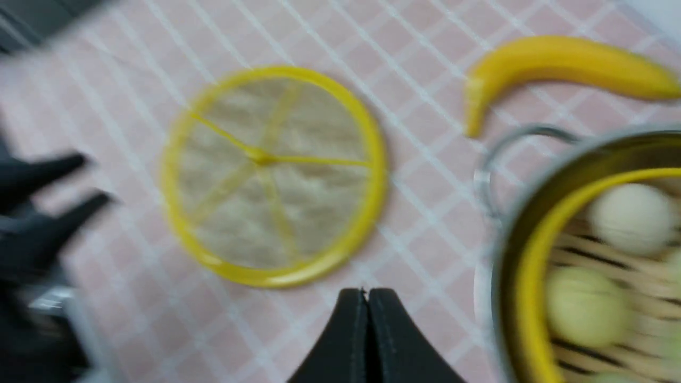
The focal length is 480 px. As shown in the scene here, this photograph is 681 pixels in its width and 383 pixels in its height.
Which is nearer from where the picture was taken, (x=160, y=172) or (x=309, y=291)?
(x=309, y=291)

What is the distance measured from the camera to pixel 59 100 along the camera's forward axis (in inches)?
25.68

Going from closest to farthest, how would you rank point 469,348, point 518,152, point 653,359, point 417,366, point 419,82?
point 417,366 < point 653,359 < point 469,348 < point 518,152 < point 419,82

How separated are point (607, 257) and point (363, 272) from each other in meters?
0.211

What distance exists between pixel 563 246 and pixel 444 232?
125 millimetres

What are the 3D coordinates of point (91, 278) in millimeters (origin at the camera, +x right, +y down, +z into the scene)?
(-275, 83, 516)

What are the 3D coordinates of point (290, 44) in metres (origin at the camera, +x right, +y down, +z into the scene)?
(-0.070, -0.182, 0.565)

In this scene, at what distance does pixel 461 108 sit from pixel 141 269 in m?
0.372

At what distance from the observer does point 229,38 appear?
597 mm

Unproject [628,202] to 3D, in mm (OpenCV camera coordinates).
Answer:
(188, 1, 328)

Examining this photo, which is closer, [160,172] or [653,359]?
[653,359]

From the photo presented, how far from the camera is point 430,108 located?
51.3cm

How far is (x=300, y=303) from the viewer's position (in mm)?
448

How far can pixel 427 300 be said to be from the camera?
0.436 metres

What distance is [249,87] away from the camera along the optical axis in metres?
0.526

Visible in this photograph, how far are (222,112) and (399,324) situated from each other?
475 millimetres

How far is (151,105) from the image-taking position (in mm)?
593

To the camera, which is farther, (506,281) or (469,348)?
(469,348)

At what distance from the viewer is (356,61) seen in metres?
0.565

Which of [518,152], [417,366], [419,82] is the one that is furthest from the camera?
[419,82]

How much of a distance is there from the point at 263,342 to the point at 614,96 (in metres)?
0.397

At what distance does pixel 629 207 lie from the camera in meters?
0.327

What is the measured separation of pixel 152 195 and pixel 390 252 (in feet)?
0.891
